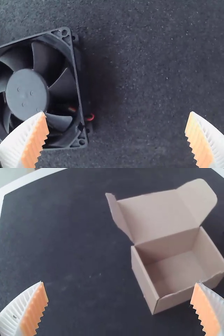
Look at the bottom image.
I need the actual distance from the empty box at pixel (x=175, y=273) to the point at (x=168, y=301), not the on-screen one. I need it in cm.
11.6 centimetres
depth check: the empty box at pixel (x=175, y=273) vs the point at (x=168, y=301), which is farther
The empty box at pixel (x=175, y=273)
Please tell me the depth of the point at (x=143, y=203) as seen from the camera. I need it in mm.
437 millimetres
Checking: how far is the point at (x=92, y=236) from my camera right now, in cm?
53.5 centimetres
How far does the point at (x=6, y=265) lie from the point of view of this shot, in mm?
502 millimetres
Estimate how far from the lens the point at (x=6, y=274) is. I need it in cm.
48.2 centimetres
